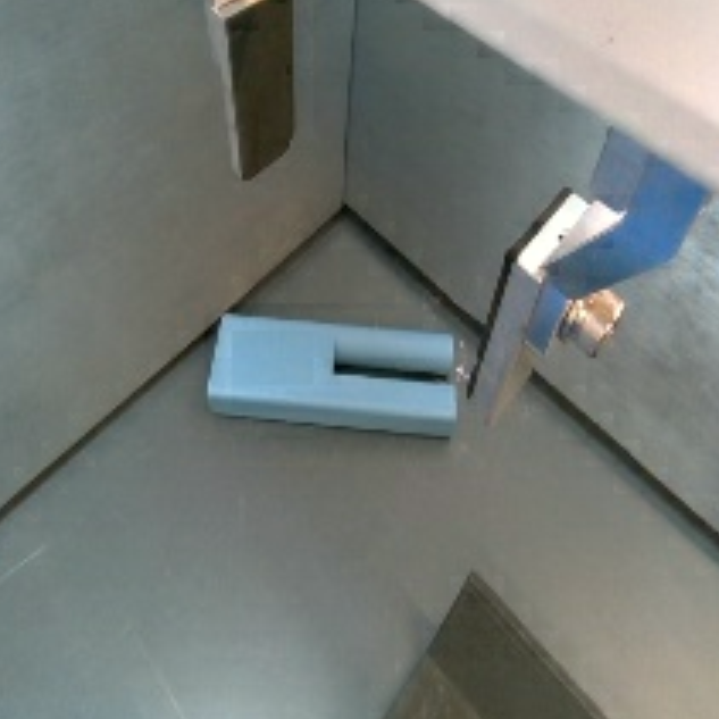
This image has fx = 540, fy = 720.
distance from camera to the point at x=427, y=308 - 380 mm
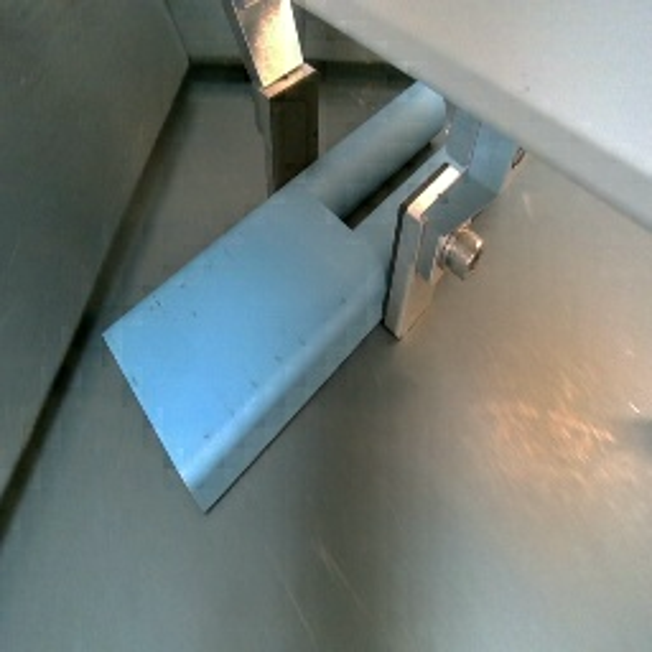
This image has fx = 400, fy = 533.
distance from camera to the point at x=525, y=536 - 106 mm
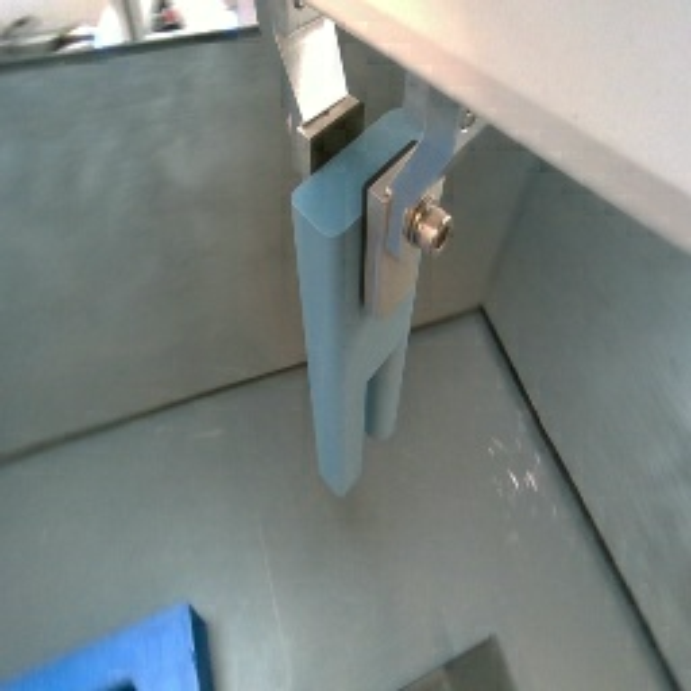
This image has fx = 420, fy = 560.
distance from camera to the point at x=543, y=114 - 66 mm
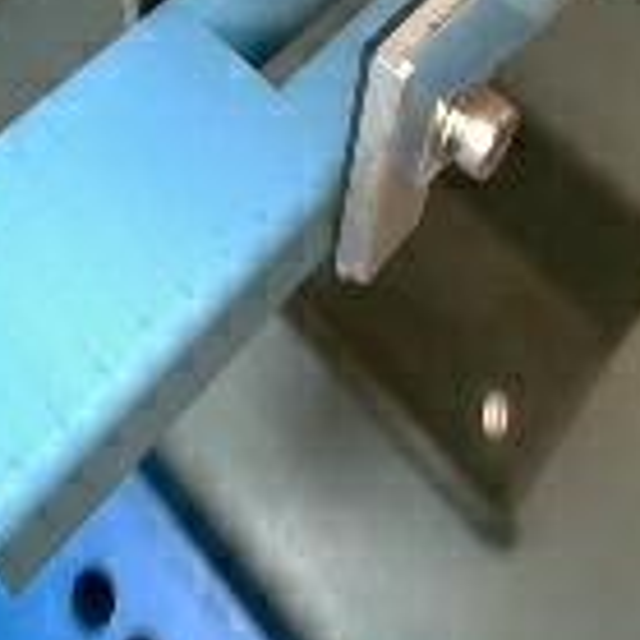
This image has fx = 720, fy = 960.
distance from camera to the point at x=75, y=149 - 130 mm
